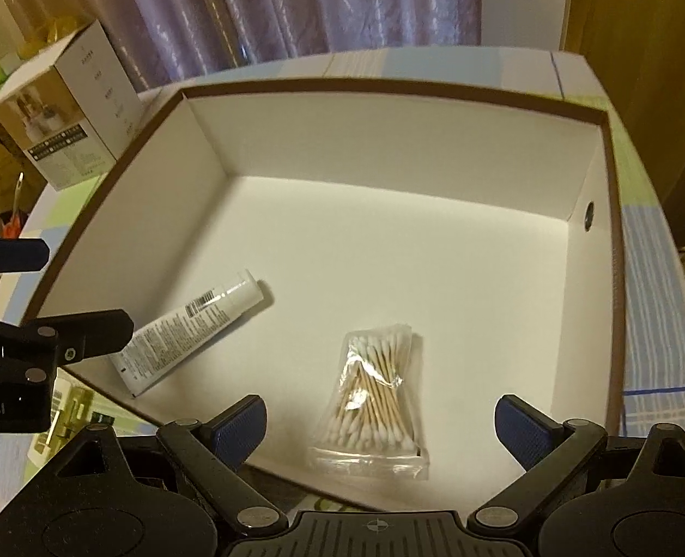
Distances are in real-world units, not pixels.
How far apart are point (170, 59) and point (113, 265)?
1.407m

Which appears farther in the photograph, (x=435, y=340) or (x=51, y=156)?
(x=51, y=156)

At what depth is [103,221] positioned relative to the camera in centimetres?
27.4

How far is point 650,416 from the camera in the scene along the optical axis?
21.1 centimetres

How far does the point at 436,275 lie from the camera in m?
0.301

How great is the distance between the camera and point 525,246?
0.973ft

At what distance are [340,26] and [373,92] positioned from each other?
1.264 m

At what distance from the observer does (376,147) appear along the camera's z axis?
1.021 ft

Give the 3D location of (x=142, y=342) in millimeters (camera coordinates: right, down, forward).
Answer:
(-161, 49, 296)

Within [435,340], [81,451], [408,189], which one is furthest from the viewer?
[408,189]

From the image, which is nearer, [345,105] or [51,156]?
[345,105]

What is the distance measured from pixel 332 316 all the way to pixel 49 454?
278 mm

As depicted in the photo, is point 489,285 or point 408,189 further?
point 408,189

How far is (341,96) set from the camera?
10.84 inches

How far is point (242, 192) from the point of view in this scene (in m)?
0.392

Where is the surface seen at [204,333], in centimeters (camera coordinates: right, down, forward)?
(-10.6, 4.1, 29.7)

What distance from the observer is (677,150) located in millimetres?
518

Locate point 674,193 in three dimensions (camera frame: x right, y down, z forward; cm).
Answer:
(65.4, -18.4, 60.0)

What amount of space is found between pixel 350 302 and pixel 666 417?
25.3 centimetres

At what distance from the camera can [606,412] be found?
0.431 ft

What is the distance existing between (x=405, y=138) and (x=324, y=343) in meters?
0.164

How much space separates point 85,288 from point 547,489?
315 mm

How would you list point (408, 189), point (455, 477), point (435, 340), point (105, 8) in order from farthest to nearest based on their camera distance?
point (105, 8) > point (408, 189) > point (435, 340) > point (455, 477)
